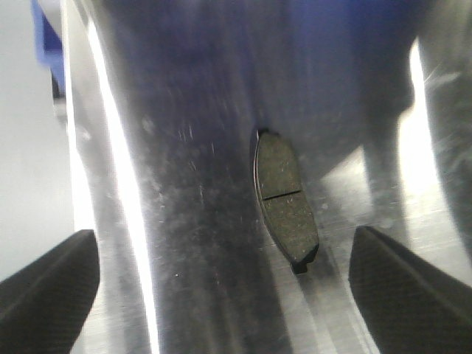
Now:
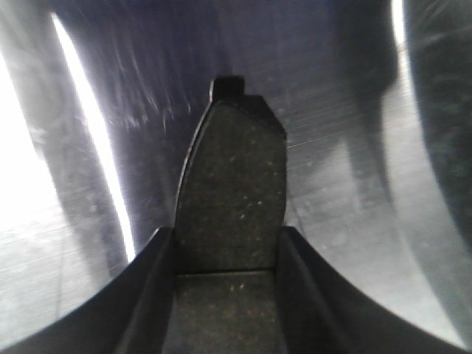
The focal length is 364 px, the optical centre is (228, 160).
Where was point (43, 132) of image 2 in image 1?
[152, 123]
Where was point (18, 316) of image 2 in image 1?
[118, 262]
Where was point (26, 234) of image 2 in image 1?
[131, 197]
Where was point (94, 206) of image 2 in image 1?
[185, 181]
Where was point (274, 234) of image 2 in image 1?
on the gripper
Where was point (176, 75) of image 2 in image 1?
[255, 88]
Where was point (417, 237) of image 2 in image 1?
[459, 228]
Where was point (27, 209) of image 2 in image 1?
[134, 179]
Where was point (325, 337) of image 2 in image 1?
on the gripper
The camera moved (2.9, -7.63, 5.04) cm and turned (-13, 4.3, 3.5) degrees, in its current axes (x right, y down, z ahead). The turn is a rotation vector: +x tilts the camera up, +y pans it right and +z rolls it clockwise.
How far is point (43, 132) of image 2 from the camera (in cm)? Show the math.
In image 1: (152, 123)
Lens distortion: small
Corrected for the turn = (152, 123) rotated by (13, -4.3, -3.5) degrees = (113, 40)
Parallax in y = 40 - 132 = -92 px
Pixels from centre = 40 - 160 = -120 px
Depth = (focal length × move down - pixels from centre × move ahead) / parallax = (364 × (-7.63) - (-120) × 5.04) / (-92) = (-2777.32 - (-604.8)) / (-92) = -2172.52 / (-92) = 23.6 cm
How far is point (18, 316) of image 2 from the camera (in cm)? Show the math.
In image 1: (118, 262)
Lens distortion: small
Corrected for the turn = (118, 262) rotated by (13, -4.3, -3.5) degrees = (96, 185)
Parallax in y = 185 - 316 = -131 px
Pixels from centre = 185 - 160 = 25 px
Depth = (focal length × move down - pixels from centre × move ahead) / parallax = (364 × (-7.63) - 25 × 5.04) / (-131) = (-2777.32 - 126) / (-131) = -2903.32 / (-131) = 22.2 cm
